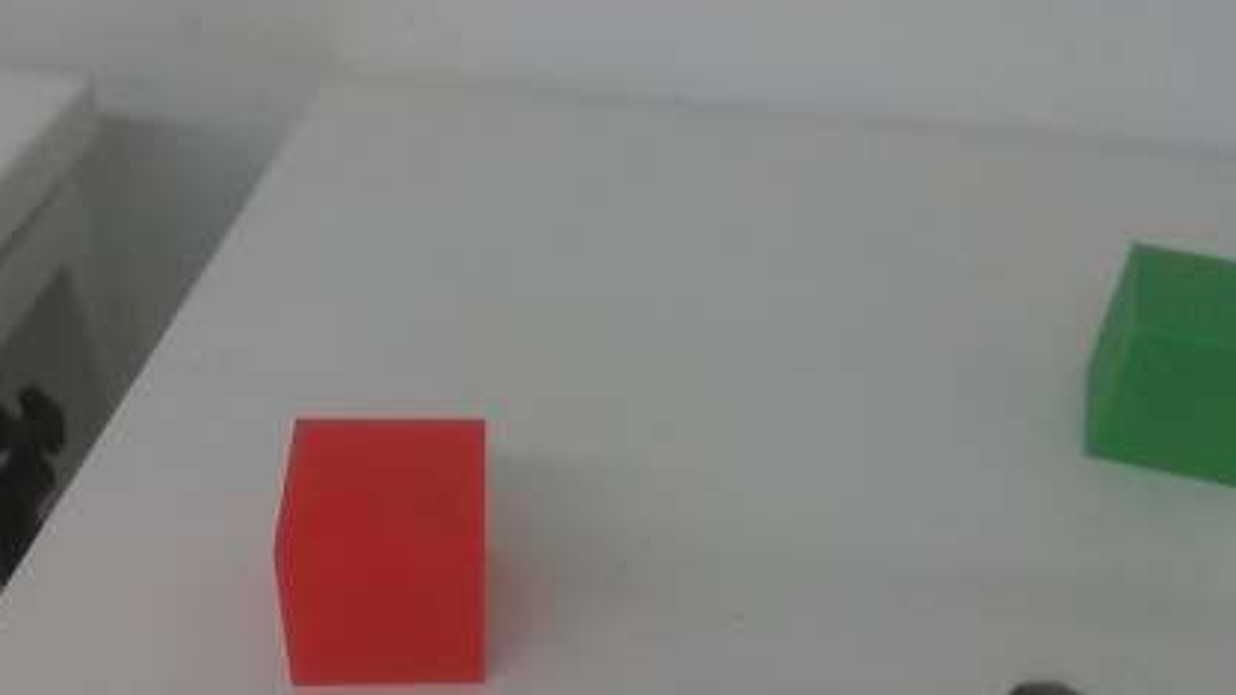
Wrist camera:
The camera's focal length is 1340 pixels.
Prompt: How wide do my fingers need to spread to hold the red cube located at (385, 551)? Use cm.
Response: 5

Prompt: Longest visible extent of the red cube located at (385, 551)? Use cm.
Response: 7

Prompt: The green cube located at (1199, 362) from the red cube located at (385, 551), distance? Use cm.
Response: 25

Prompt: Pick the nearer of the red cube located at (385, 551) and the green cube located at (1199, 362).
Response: red cube

